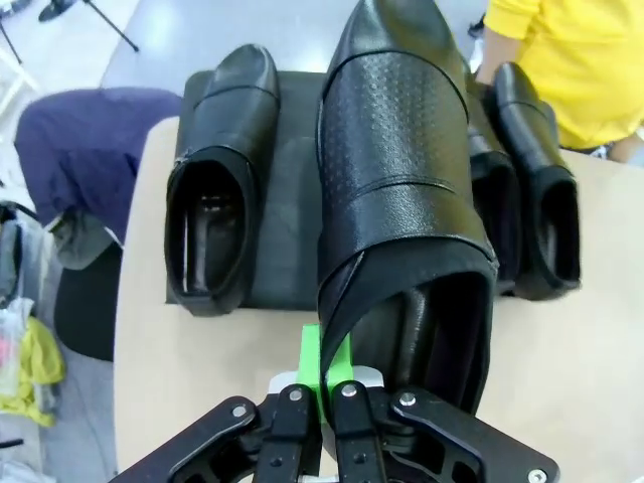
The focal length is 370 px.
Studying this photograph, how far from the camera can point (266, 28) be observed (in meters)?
1.691

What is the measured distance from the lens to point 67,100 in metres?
0.619

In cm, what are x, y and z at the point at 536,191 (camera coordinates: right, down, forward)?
(19.3, -5.1, 29.6)

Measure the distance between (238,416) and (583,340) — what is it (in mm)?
530

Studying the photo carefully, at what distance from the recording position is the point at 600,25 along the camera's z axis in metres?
0.372

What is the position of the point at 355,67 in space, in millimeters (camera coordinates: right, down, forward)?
(12, -79, 147)

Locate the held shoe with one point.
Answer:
[403, 192]

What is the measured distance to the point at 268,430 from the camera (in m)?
0.095

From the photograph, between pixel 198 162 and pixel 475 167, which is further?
pixel 475 167

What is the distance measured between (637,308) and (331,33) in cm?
180.1

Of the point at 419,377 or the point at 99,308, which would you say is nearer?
the point at 419,377

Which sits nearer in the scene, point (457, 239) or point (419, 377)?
point (457, 239)

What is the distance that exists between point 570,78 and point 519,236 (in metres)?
0.407

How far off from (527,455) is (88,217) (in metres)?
1.093

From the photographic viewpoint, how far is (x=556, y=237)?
1.075 feet

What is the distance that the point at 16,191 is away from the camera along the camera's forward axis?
1354 mm

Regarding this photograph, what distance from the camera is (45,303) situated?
123.4 centimetres

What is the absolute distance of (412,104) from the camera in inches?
5.39
